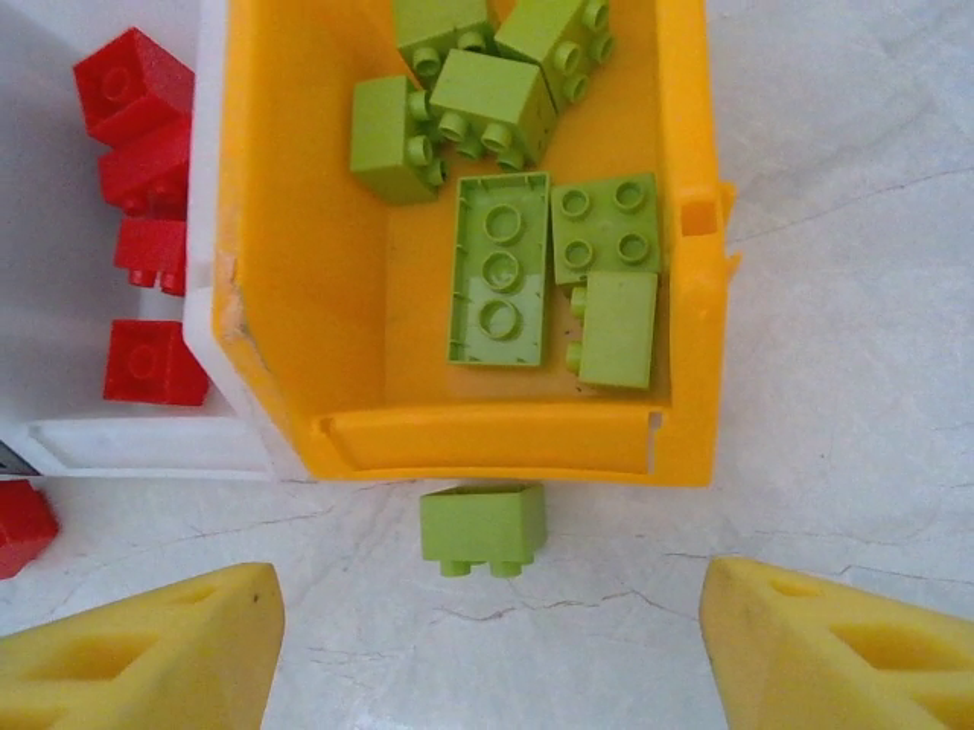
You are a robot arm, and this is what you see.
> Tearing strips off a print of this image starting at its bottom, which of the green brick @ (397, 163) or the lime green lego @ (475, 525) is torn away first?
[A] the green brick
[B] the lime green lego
[B]
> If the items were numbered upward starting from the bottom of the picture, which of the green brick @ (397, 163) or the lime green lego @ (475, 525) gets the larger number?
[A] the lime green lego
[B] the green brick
[B]
